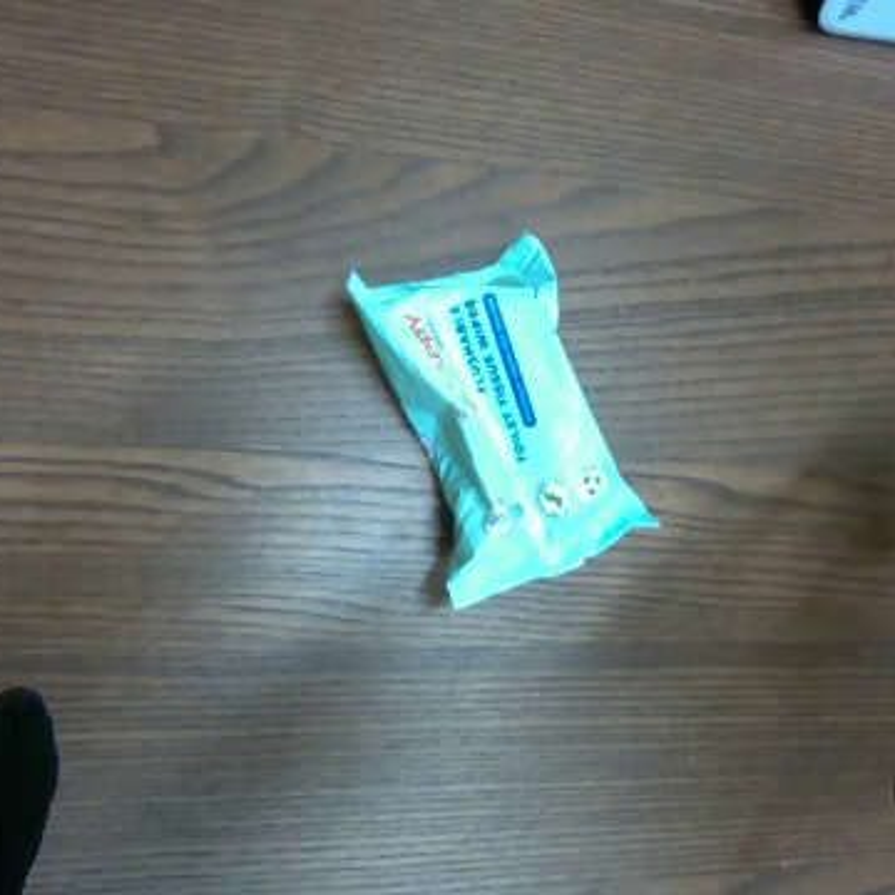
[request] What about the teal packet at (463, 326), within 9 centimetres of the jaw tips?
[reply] No
